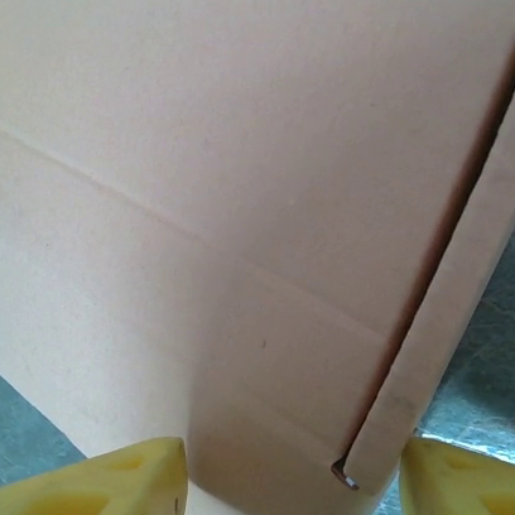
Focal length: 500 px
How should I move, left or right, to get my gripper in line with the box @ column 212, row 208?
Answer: Going by the photo, left.
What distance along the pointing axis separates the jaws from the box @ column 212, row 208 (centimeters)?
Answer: Approximately 2.6 centimeters.
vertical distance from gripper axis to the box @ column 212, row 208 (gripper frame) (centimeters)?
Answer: The box @ column 212, row 208 is 4.1 centimeters up.
